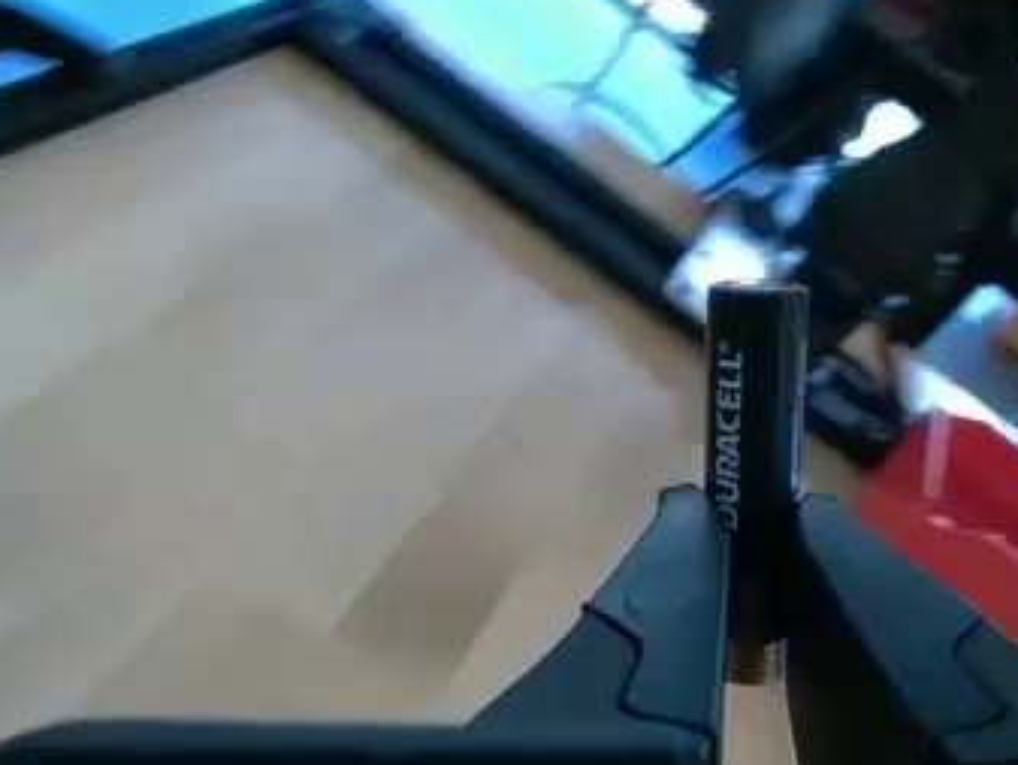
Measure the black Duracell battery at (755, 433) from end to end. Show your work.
Real span ≈ 4.0 cm
Edges: (751, 682), (758, 286)
Span in pixels = √((758 - 751)² + (682 - 286)²) = 396 px
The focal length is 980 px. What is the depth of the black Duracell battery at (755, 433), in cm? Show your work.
Depth = focal length · real span / span in pixels = 980 · 4.0 / 396 = 9.9 cm
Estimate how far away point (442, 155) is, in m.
0.60
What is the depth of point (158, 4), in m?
2.02
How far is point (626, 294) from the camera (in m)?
0.61
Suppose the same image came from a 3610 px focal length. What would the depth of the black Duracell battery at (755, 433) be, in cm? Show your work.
Depth = focal length · real span / span in pixels = 3610 · 4.0 / 396 = 36.5 cm
